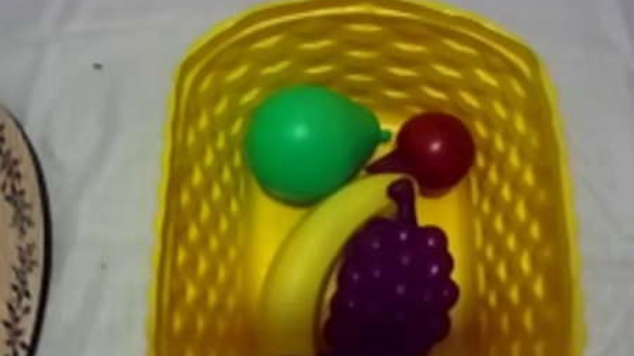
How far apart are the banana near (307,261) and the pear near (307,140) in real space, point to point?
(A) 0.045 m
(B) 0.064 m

B

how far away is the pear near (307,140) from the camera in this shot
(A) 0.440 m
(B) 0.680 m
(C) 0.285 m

C

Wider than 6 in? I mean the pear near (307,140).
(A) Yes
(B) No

B

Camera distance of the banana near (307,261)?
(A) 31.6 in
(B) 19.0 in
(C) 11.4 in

C

